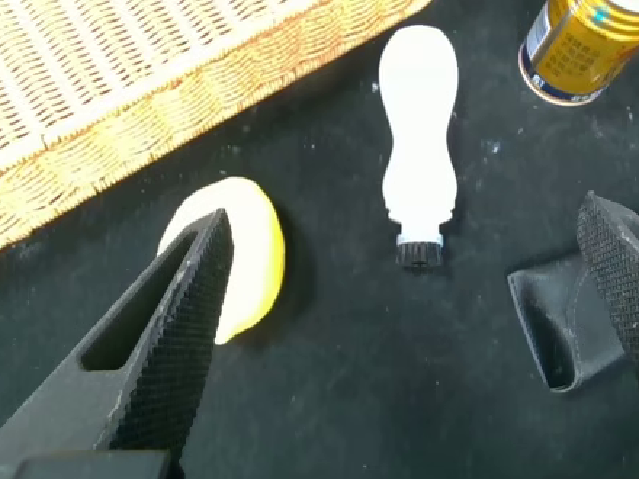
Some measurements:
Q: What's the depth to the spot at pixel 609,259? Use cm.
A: 10.1
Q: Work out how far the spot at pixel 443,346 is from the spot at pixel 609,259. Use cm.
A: 18.2
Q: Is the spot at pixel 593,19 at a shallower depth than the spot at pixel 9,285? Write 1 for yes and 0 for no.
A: 1
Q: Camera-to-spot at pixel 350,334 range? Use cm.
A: 27.8
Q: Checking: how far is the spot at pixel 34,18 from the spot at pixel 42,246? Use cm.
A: 15.9
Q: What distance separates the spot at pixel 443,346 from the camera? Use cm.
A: 27.4
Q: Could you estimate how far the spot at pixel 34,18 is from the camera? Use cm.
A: 33.4
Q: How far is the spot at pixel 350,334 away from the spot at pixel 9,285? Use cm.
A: 20.6
